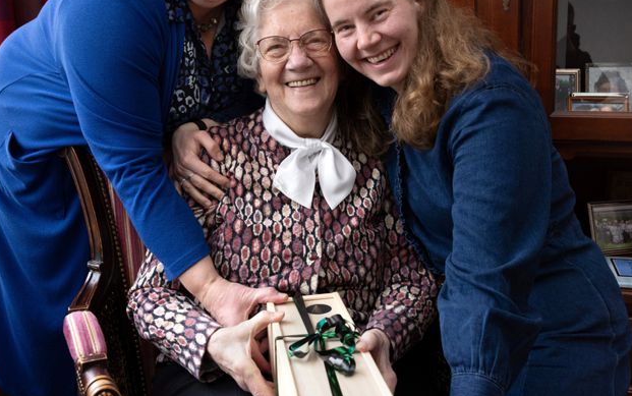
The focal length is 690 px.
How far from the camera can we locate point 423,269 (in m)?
1.41

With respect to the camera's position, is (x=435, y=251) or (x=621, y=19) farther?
(x=621, y=19)

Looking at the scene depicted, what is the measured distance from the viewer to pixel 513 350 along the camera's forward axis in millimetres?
1132

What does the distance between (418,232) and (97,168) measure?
2.33 feet

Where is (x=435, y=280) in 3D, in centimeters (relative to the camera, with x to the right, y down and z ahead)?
(24, 17, 141)

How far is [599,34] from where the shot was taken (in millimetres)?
1924

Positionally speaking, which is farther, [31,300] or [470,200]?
[31,300]

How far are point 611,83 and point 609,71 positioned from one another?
0.03 meters

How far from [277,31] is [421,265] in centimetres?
55

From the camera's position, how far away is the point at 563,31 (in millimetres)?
1930

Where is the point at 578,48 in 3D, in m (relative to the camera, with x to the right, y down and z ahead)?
(0.75, -0.43, 1.94)

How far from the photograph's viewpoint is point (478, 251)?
1.13 meters

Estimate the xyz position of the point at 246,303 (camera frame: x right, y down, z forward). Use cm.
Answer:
(-12, 19, 126)

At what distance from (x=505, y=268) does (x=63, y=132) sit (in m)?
0.98

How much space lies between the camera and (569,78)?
6.41ft

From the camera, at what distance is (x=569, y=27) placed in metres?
1.93

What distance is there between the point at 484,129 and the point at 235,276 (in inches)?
21.4

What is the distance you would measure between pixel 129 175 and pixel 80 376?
1.21 ft

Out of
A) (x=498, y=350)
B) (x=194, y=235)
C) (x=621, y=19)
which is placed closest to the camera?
(x=498, y=350)

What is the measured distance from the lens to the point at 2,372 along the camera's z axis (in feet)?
6.10

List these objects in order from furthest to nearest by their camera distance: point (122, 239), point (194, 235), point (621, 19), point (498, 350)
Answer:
point (621, 19), point (122, 239), point (194, 235), point (498, 350)

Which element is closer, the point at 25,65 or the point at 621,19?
the point at 25,65

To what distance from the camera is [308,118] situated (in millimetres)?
1373
